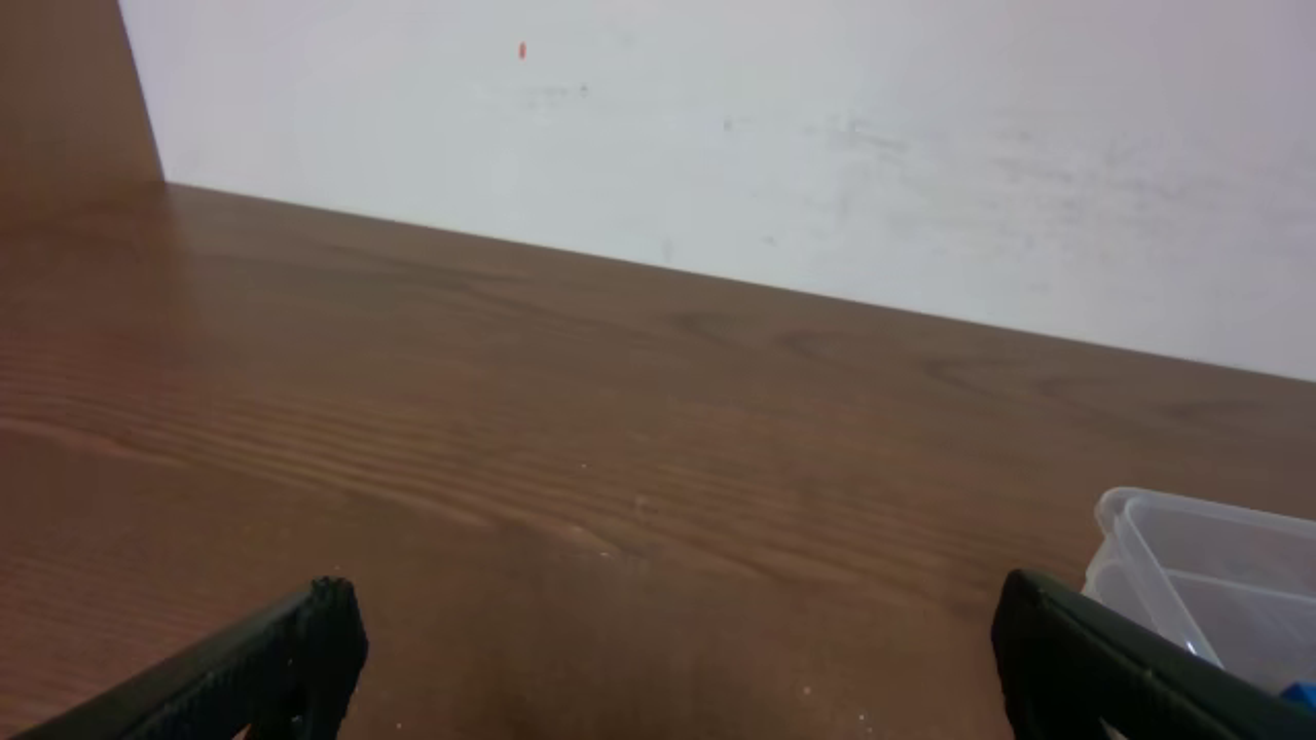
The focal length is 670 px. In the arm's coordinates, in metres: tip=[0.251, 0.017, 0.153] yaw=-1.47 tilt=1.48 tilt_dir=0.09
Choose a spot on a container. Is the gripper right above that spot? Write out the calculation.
Container: pixel (1214, 566)
Going straight down, the gripper lands: below the image
Offset right in the image ≈ 0.230 m
Offset up in the image ≈ 0.116 m
Image right, in the arm's axes = (cos(yaw), sin(yaw)) = (cos(-1.47), sin(-1.47)) = (0.101, -0.995)
Image up, in the arm's axes = (-sin(yaw), cos(yaw)) = (0.995, 0.101)
Move = offset right × image right + offset up × image up = 0.230 × (0.101, -0.995) + 0.116 × (0.995, 0.101) = (0.139, -0.217) m
New position = tip + move = (0.251, 0.017) + (0.139, -0.217) = (0.390, -0.200) m
Distance to move = √(0.139² + (-0.217)²) = 0.258 m
Lined up (within 0.02 m)? 0.258 ≥ 0.02, so no
